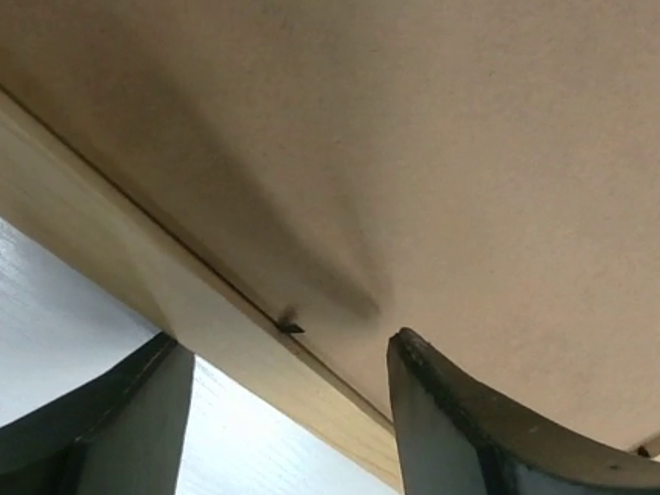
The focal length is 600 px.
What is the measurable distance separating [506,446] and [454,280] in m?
0.082

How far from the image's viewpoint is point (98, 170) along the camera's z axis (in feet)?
0.356

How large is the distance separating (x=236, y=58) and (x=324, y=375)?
0.296ft

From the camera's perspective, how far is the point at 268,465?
192 millimetres

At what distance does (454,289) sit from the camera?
159 millimetres

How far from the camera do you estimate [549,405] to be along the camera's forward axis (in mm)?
213

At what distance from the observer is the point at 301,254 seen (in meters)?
0.136

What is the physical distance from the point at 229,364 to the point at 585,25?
0.355ft

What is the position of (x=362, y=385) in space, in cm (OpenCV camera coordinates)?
(0.9, 4.0, 17.4)

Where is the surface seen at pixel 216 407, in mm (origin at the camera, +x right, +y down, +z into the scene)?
(-32, 45, 166)

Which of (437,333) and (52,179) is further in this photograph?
(437,333)

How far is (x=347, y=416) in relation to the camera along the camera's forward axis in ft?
0.575

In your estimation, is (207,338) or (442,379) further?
(207,338)

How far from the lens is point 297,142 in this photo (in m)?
0.118

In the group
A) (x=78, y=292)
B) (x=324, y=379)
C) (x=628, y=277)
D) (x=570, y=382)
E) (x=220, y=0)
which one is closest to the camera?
(x=220, y=0)

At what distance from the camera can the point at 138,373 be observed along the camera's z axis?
0.105m

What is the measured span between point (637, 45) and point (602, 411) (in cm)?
14.9

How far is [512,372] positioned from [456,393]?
0.100 m

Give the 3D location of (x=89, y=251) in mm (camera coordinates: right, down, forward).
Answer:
(-48, 1, 115)

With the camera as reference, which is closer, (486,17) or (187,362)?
(486,17)

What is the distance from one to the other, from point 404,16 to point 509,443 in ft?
0.245

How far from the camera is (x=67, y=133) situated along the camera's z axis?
0.335 ft

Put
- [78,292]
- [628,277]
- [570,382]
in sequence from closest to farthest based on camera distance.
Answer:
1. [78,292]
2. [628,277]
3. [570,382]
